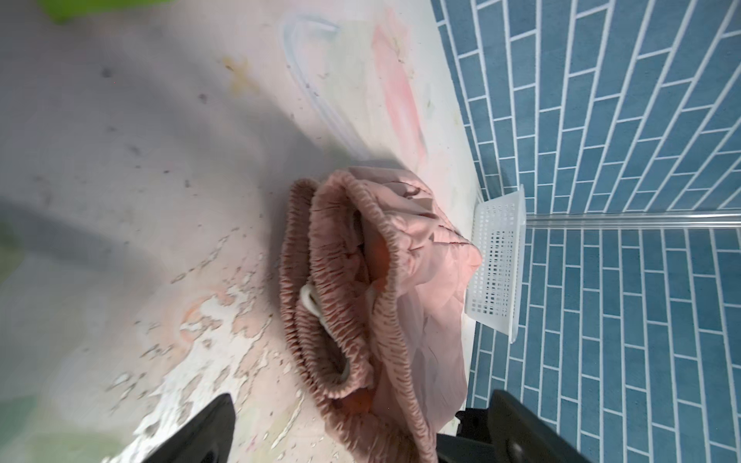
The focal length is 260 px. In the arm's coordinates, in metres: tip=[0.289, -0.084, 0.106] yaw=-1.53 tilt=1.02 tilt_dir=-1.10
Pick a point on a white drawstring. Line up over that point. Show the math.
White drawstring: at (311, 300)
Where the gripper would land: (215, 338)
Gap right in the picture ~ 0.037 m
Gap up in the picture ~ 0.019 m
Picture right, in the arm's axes = (cos(yaw), sin(yaw)) = (cos(-1.53), sin(-1.53)) = (0.041, -0.999)
Picture up, in the arm's axes = (-sin(yaw), cos(yaw)) = (0.999, 0.041)
Move = gap right * picture right + gap up * picture up = 0.037 * (0.041, -0.999) + 0.019 * (0.999, 0.041) = (0.020, -0.036) m
New position = tip + move = (0.289, -0.084) + (0.020, -0.036) = (0.309, -0.120) m
Distance to move = sqrt(0.020**2 + (-0.036)**2) = 0.041 m
Lined up before moving (within 0.02 m)? 0.041 >= 0.02, so no
